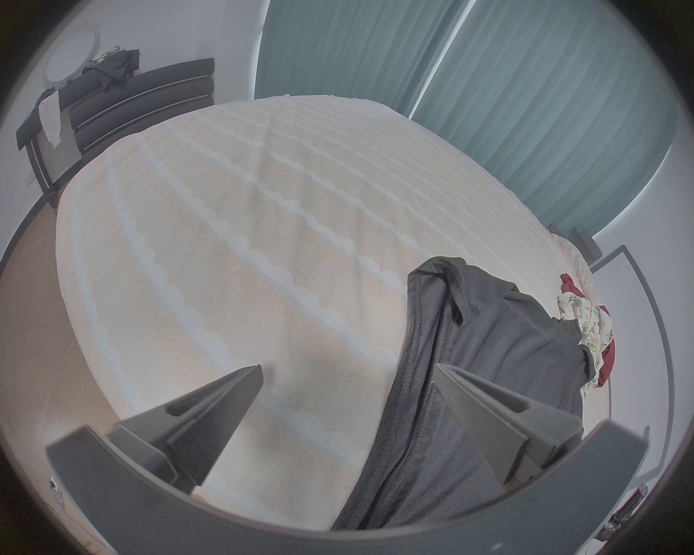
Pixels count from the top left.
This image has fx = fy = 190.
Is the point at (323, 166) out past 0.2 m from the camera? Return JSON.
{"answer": true}
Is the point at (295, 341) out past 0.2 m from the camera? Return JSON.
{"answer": false}
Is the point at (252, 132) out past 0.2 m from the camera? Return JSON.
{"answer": true}
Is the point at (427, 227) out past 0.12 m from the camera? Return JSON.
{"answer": true}
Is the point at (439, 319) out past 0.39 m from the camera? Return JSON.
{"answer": false}
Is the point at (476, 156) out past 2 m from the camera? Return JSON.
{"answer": false}
